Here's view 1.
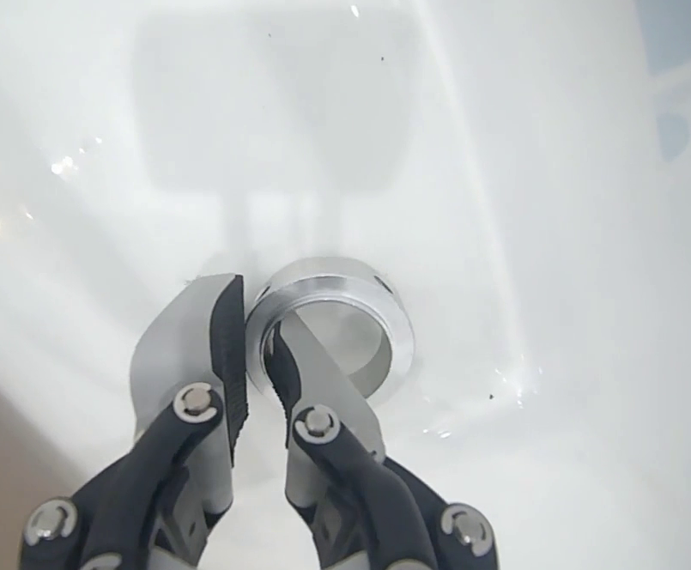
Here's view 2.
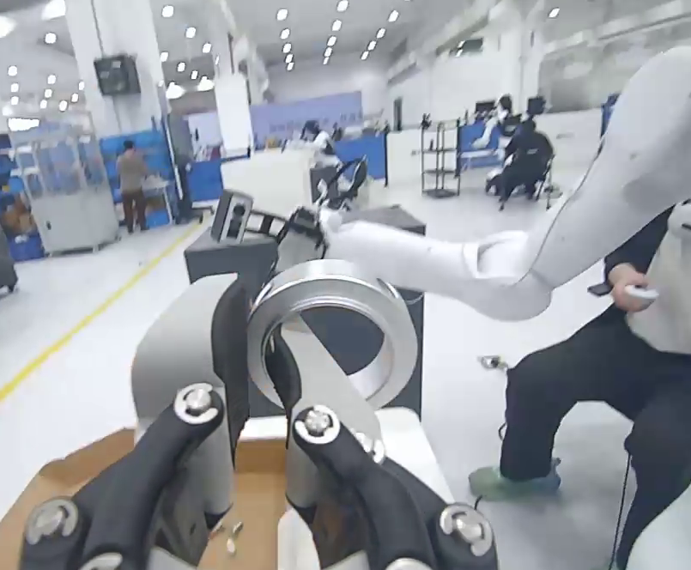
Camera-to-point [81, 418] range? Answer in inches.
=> 72.6 inches
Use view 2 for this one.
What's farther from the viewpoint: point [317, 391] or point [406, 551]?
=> point [317, 391]
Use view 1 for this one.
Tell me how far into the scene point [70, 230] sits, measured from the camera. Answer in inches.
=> 4.2 inches
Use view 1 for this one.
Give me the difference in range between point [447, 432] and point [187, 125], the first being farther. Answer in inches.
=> 1.9 inches
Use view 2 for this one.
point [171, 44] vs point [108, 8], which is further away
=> point [171, 44]
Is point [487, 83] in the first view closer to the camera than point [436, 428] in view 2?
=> yes
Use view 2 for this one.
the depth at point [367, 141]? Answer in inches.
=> 258.1 inches
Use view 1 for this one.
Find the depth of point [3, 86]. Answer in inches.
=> 3.6 inches
